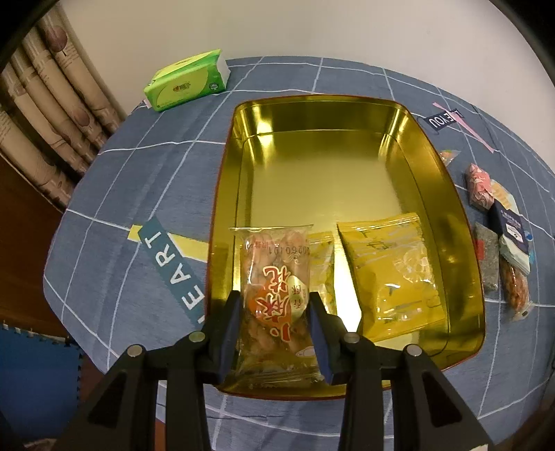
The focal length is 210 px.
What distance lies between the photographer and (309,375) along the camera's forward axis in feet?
0.325

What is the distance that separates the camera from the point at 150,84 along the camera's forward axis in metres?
0.237

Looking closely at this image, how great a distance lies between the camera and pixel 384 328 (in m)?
0.119

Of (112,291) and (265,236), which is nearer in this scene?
(265,236)

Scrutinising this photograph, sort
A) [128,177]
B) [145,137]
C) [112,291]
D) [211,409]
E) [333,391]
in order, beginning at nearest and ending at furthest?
1. [333,391]
2. [211,409]
3. [112,291]
4. [128,177]
5. [145,137]

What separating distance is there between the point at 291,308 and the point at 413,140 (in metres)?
0.189

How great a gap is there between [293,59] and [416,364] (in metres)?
0.480

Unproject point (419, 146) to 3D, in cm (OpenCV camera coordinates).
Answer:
(13.6, -8.7, 15.0)

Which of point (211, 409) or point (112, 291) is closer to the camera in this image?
point (211, 409)

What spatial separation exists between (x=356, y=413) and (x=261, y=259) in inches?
3.60

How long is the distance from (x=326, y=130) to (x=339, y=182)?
73mm

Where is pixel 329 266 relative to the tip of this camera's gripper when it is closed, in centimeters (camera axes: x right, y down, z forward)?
(4.0, -1.5, 1.6)

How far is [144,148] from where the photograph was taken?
24.9cm

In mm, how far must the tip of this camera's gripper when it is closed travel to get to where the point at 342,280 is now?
55

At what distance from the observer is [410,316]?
0.118 m

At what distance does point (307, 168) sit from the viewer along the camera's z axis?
192 millimetres

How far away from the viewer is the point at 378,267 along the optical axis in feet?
0.441

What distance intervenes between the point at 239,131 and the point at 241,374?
19.8 centimetres

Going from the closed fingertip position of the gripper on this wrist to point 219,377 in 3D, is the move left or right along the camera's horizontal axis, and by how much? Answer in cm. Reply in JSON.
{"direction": "left", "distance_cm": 1.9}

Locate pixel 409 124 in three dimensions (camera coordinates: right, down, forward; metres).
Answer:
(0.134, -0.114, 0.156)

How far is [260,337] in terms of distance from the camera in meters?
0.106

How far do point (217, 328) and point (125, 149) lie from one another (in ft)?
1.109

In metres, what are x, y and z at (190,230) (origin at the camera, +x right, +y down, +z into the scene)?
(-0.075, -0.009, 0.182)

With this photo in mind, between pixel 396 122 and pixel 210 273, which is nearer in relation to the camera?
pixel 210 273

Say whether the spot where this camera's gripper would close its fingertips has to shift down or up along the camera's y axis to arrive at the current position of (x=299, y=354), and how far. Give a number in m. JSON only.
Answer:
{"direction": "down", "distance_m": 0.027}

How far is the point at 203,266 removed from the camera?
0.555ft

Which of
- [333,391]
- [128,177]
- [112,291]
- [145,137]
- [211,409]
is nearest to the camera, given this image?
[333,391]
